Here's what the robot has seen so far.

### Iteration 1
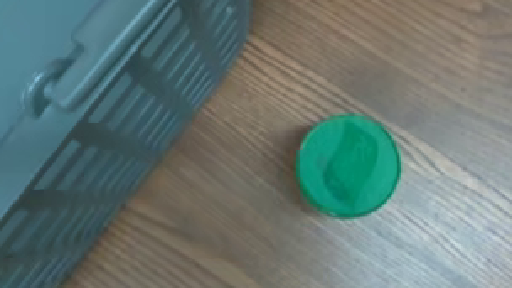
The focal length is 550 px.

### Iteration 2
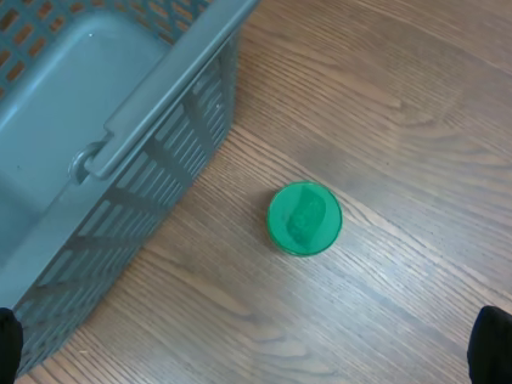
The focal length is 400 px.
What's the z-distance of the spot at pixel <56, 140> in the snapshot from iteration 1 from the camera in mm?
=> 188 mm
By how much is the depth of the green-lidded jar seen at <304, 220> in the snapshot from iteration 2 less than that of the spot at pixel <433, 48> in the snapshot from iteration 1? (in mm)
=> 88 mm
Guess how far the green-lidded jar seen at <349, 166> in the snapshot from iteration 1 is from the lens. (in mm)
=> 349 mm
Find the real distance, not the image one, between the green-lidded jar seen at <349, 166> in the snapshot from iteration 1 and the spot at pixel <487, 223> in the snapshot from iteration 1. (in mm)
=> 141 mm
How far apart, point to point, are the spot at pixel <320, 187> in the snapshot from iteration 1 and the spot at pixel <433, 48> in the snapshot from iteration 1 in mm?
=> 172 mm
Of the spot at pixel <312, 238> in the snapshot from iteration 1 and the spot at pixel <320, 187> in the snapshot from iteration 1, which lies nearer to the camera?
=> The spot at pixel <320, 187> in the snapshot from iteration 1
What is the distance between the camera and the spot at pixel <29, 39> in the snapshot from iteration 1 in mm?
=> 432 mm
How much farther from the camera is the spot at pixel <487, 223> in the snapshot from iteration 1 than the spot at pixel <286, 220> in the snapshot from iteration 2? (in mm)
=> 64 mm
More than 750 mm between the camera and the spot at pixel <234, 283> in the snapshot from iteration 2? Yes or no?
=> No
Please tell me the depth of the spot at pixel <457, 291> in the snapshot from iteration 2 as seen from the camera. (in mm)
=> 414 mm
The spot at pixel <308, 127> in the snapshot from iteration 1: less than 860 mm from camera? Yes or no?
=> Yes
